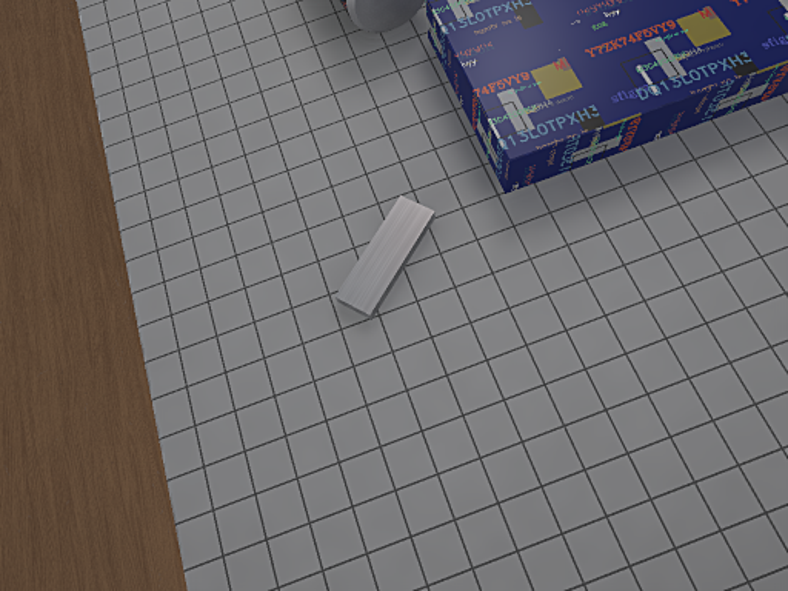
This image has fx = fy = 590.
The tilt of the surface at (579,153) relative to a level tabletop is 90 degrees.
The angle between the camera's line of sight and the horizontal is 67 degrees.
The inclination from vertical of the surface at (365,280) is 90 degrees.
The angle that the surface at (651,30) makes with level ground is 0 degrees.
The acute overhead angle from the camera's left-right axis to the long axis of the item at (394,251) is 59 degrees.
